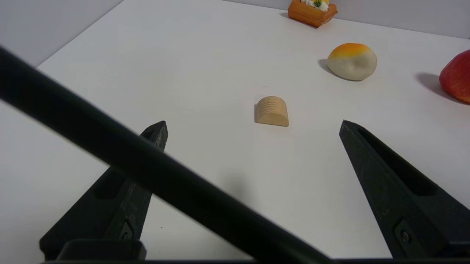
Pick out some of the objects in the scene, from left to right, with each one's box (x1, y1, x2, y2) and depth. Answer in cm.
- wooden half-cylinder block: [256, 96, 289, 126]; 25.8 cm
- orange toy flower planter: [288, 0, 338, 28]; 50.7 cm
- yellow and white toy bun: [328, 43, 377, 81]; 34.1 cm
- red toy apple: [439, 50, 470, 104]; 33.8 cm

